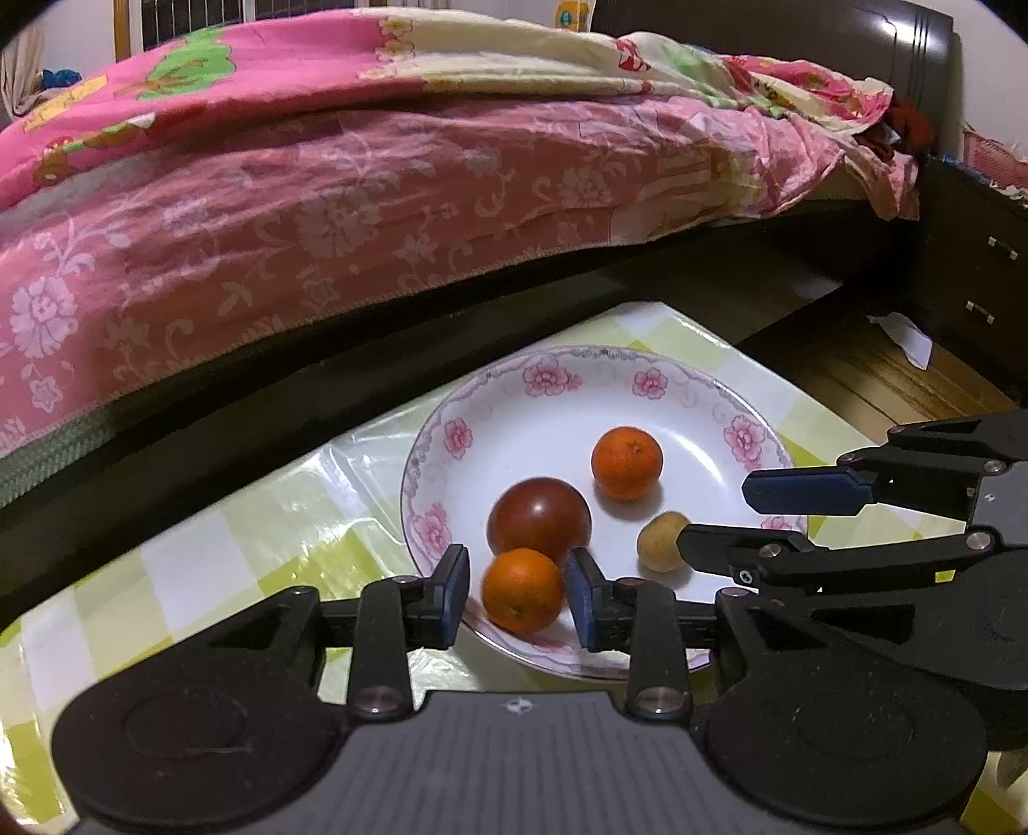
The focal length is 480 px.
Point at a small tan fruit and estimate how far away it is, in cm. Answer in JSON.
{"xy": [661, 540], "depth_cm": 18.7}
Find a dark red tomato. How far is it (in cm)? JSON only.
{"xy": [538, 516], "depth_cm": 17.9}
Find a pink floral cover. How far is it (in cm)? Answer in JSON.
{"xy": [322, 211], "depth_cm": 19.9}
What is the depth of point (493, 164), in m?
0.238
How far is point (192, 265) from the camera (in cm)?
17.2
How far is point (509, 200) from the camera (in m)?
0.255
